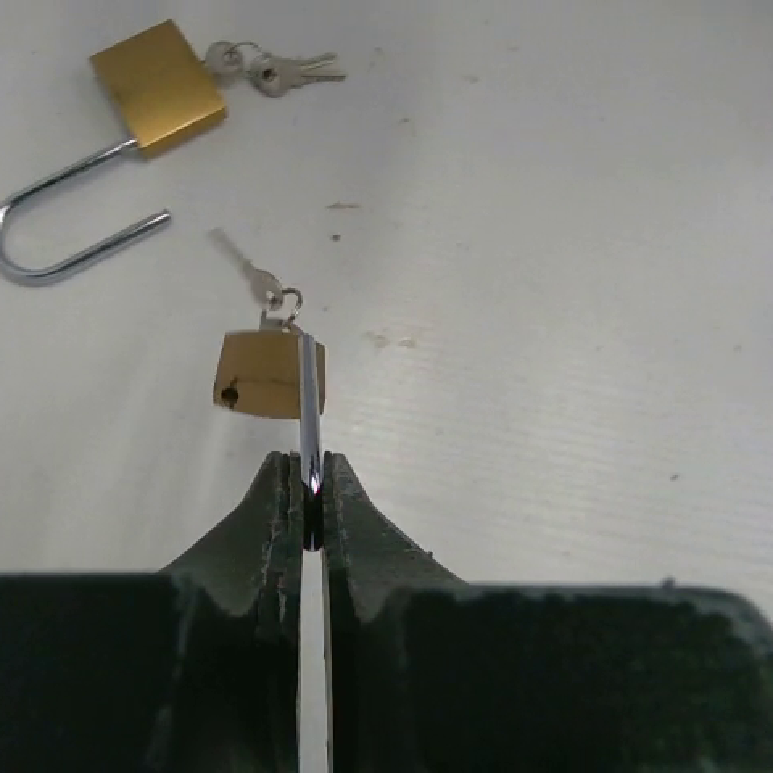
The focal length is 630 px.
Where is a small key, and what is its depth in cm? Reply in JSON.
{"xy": [272, 73], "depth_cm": 31.1}
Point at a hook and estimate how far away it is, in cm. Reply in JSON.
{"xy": [90, 256], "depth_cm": 28.5}
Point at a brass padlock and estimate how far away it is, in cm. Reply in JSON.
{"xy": [169, 100], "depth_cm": 29.2}
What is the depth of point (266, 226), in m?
0.293
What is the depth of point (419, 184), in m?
0.301
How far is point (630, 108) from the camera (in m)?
0.316
